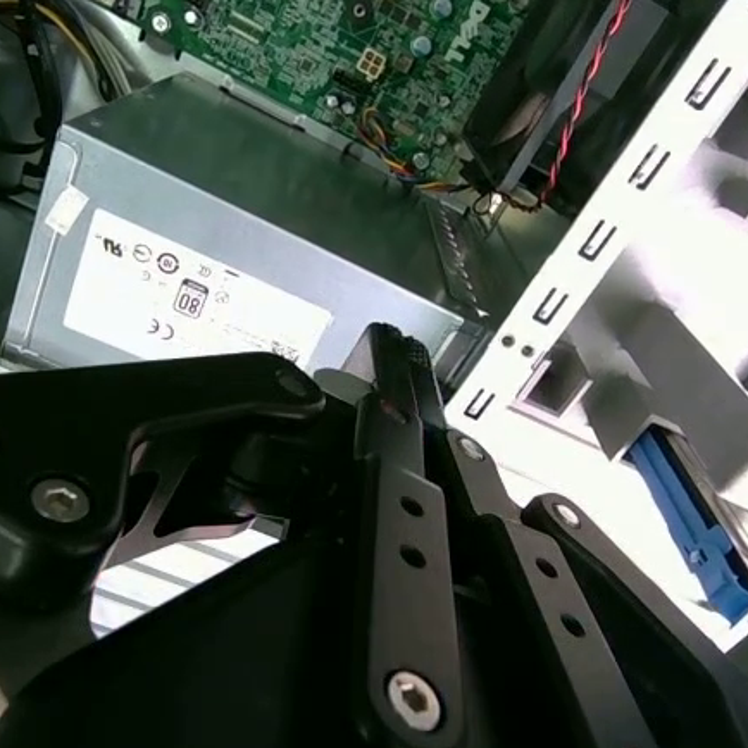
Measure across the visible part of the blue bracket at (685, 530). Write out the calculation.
Actual span ≈ 1.8 cm
Edge pixels: (673, 538), (709, 517)
Apparent span = sqrt((709 - 673)^2 + (538 - 517)^2) = 42 px
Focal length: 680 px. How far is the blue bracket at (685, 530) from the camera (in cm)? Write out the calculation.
Depth = focal length * actual span / apparent span = 680 * 1.8 / 42 = 29.1 cm
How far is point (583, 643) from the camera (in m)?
0.080
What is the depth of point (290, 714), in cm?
6.6
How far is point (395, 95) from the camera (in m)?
0.309
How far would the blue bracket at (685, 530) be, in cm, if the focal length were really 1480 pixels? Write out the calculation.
Depth = focal length * actual span / apparent span = 1480 * 1.8 / 42 = 63.4 cm
